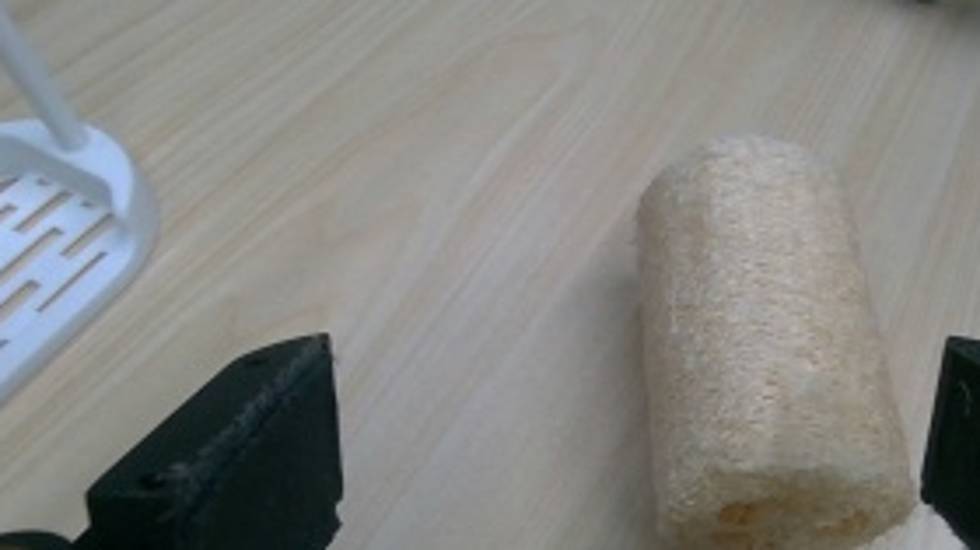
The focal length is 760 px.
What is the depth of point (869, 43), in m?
0.27
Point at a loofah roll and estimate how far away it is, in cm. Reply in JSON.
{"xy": [768, 345], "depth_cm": 13.9}
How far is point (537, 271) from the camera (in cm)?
20.5
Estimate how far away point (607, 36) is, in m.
0.26
